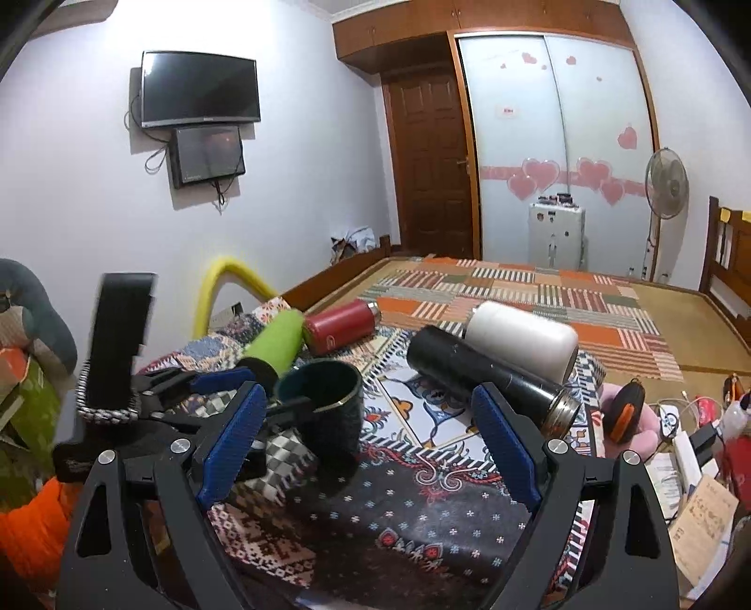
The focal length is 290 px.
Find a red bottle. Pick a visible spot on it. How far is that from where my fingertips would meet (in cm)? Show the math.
Where the fingertips would meet: pixel (369, 391), depth ≈ 12.9 cm
Red bottle: pixel (332, 329), depth ≈ 43.1 cm
Forward = object depth − fingertip depth = 43.1 − 12.9 = 30.2 cm
Right of the fingertips ≈ -5.2 cm
Down from the fingertips ≈ -1.0 cm
Total distance = √(forward² + right² + down²) = √(30.2² + (-5.2)² + (-1.0)²) = 30.7 cm
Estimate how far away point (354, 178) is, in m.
2.346
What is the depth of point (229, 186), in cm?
131.2
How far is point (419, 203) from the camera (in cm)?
277.8
